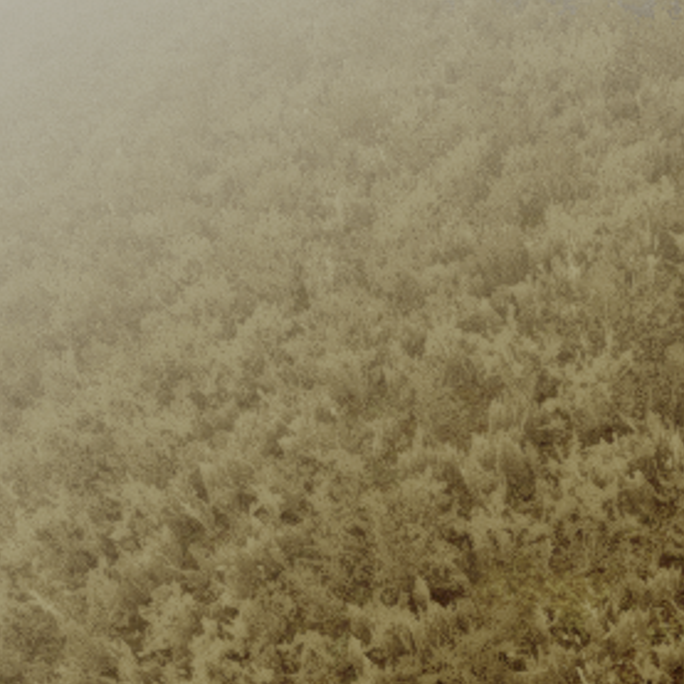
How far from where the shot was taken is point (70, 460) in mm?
6337

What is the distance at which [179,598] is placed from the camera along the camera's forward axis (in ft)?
15.1

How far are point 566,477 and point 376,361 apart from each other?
2.05 meters

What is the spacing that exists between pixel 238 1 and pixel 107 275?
28.3 feet

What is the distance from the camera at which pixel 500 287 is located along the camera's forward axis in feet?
19.8

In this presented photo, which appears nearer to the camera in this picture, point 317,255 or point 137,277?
point 317,255

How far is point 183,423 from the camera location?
5.70 m

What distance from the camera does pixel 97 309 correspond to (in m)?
8.02

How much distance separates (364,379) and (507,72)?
14.7ft

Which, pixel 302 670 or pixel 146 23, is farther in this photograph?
pixel 146 23

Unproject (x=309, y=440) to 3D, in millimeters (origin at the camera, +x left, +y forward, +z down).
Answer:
(230, 5419, 712)

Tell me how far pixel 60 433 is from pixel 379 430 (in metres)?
2.49

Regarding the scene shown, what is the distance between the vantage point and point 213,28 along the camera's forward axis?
46.1 ft

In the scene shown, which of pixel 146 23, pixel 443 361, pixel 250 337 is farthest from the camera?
pixel 146 23

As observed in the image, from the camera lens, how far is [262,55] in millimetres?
12125

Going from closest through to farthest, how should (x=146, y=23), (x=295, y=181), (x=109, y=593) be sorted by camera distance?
1. (x=109, y=593)
2. (x=295, y=181)
3. (x=146, y=23)

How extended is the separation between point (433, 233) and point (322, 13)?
6980 millimetres

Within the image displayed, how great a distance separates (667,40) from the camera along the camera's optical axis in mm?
7872

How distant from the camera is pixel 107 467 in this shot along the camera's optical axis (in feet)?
21.2

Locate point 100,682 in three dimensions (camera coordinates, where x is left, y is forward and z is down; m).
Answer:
(1.50, 4.57, 2.11)

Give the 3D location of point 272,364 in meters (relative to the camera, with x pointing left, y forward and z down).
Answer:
(0.56, 6.32, 0.22)

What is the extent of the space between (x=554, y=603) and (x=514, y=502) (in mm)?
774

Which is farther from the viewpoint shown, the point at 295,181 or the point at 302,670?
the point at 295,181
